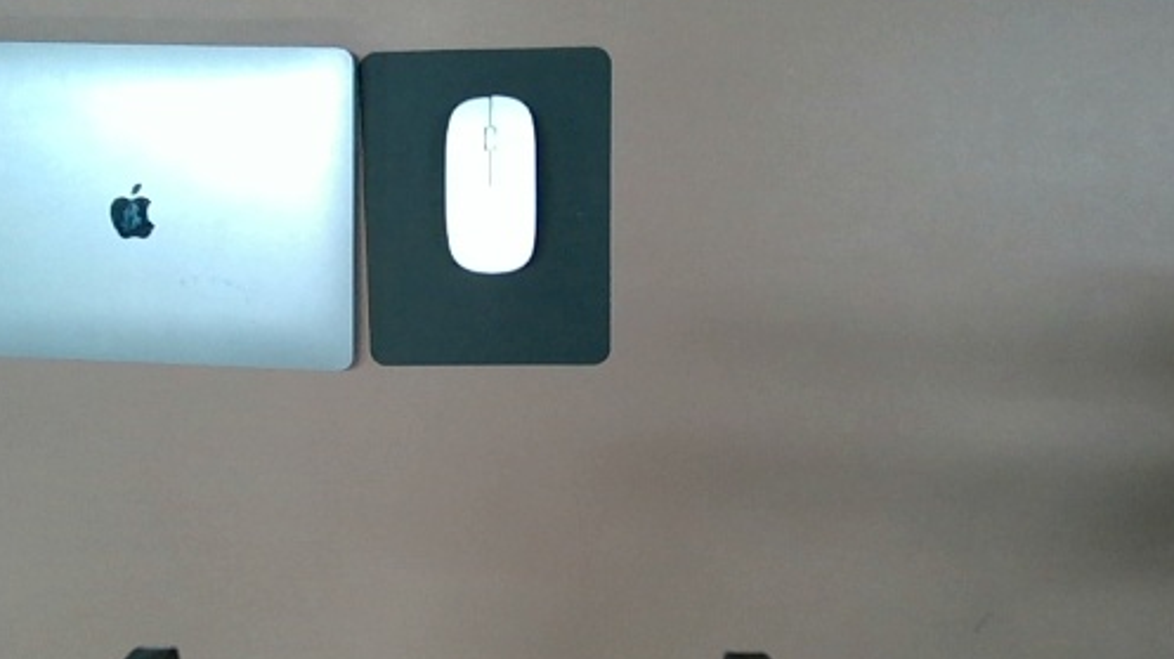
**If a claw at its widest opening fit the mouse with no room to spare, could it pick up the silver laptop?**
no

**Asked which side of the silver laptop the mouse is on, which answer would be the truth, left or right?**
right

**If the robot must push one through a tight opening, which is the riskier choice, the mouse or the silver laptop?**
the silver laptop

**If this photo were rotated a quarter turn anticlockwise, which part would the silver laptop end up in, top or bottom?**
bottom

